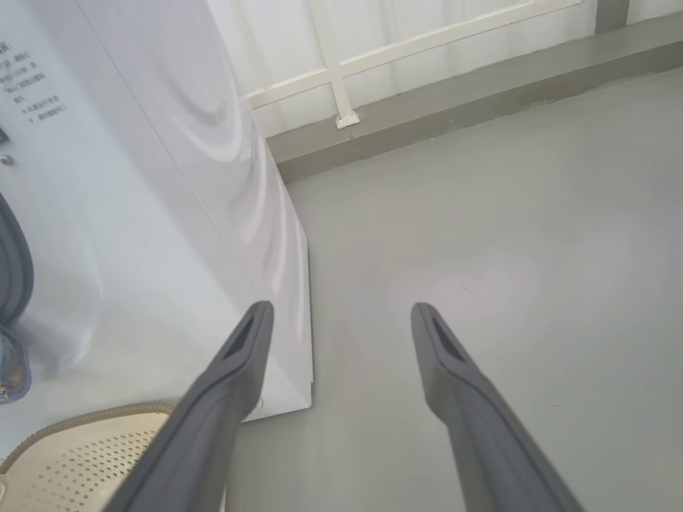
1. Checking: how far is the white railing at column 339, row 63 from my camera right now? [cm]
107.8 cm
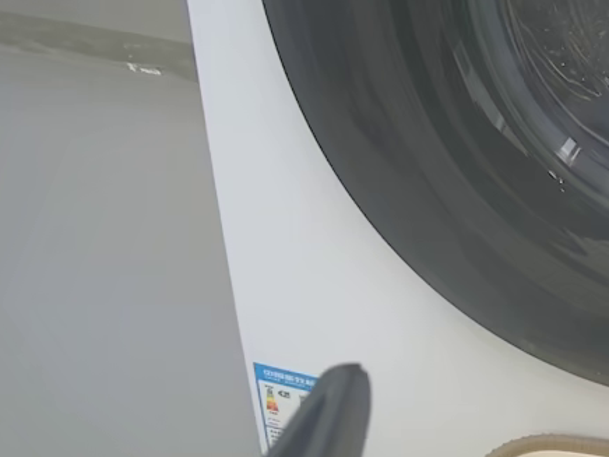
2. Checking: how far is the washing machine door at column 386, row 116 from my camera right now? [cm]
37.4 cm
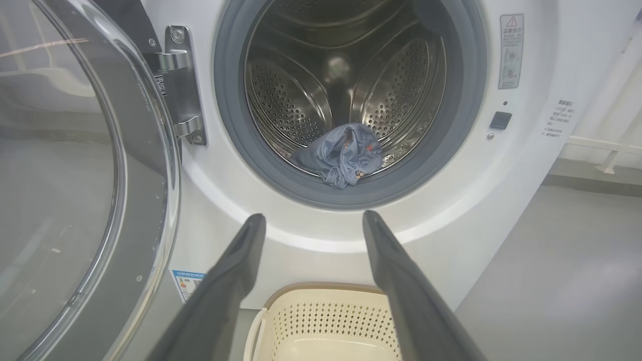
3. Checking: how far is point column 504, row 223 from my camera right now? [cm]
38.4 cm
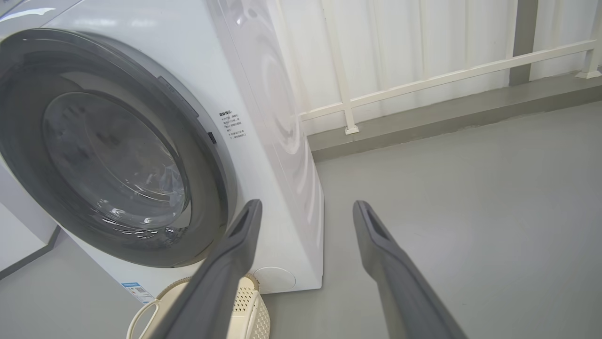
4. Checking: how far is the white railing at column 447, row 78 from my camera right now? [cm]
112.9 cm
